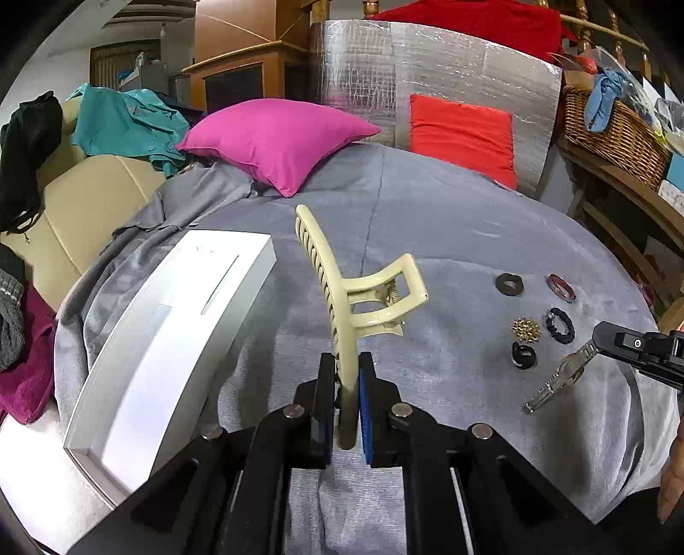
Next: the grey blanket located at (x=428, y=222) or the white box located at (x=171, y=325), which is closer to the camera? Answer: the white box
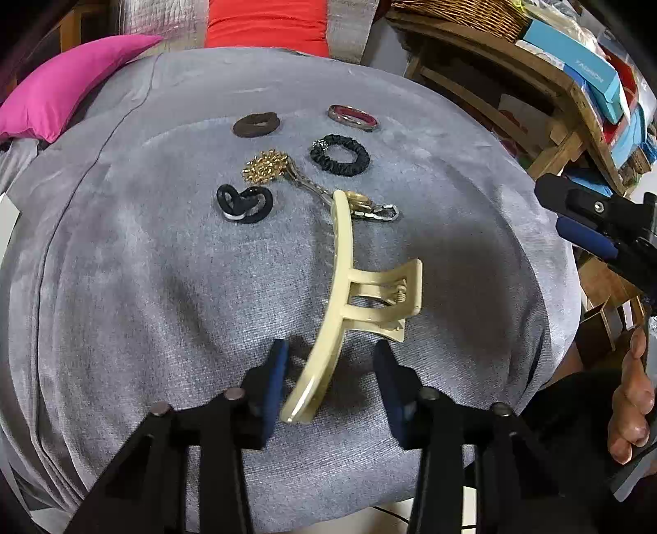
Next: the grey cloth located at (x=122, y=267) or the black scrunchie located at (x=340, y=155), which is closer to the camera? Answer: the grey cloth
